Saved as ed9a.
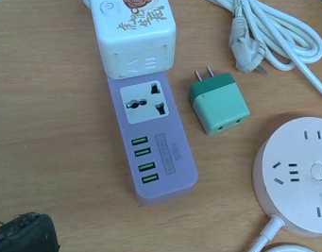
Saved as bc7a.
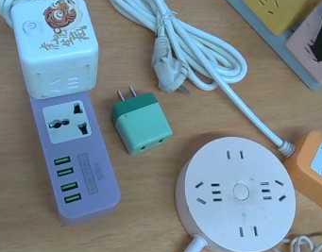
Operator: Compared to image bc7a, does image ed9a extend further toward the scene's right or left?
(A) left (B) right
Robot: (A)
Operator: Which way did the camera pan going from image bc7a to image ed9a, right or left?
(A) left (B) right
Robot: (A)
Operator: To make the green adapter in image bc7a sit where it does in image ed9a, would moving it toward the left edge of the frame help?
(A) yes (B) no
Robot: (B)
